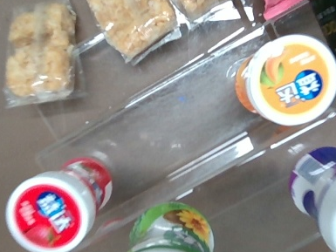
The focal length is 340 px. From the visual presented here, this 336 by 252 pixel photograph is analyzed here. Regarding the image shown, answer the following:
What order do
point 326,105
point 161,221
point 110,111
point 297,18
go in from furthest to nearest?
point 110,111 > point 297,18 > point 326,105 > point 161,221

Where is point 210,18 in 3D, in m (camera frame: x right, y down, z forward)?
(0.046, -0.115, 0.367)

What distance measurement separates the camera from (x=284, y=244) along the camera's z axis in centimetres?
38.2

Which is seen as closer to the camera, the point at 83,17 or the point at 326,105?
the point at 326,105

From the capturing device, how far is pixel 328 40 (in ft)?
0.875

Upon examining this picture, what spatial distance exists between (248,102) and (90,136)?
0.205 metres

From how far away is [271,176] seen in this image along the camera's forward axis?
1.233ft

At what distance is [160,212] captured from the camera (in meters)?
0.195

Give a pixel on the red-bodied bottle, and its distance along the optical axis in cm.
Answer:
(57, 205), 22.2 cm

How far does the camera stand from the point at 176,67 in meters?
0.376

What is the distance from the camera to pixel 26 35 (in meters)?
0.354

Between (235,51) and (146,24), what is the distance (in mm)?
103

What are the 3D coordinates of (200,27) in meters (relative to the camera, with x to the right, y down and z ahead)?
(0.035, -0.106, 0.370)

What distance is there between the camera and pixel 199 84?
375 millimetres

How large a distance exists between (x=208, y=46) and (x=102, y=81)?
0.123 meters

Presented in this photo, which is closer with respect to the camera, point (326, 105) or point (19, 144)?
point (326, 105)

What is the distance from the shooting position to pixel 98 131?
0.390 m

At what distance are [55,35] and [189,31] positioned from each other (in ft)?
0.452
